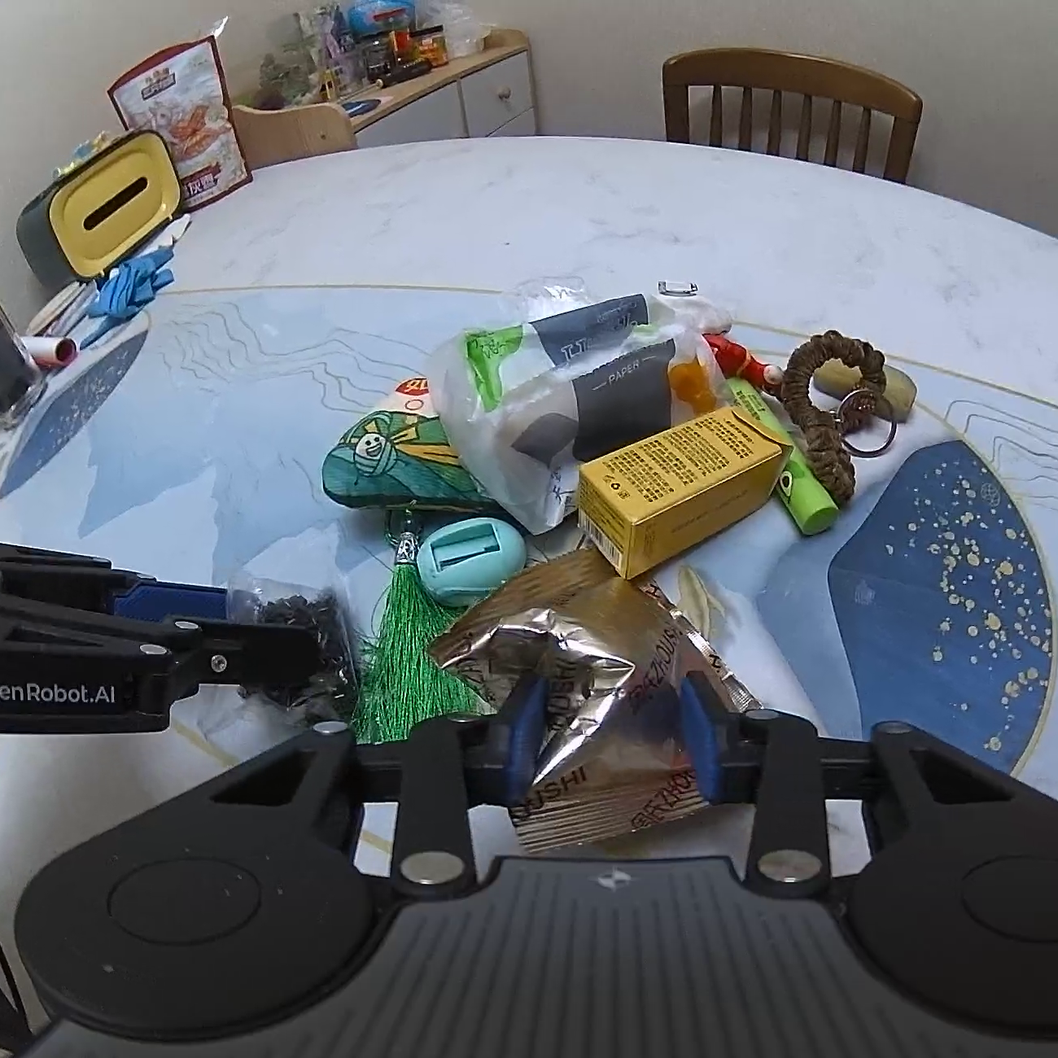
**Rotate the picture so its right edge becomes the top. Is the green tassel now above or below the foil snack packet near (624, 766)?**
Below.

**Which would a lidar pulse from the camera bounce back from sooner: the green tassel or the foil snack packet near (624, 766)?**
The foil snack packet.

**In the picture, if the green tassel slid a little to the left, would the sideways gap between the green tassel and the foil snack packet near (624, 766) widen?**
Yes.

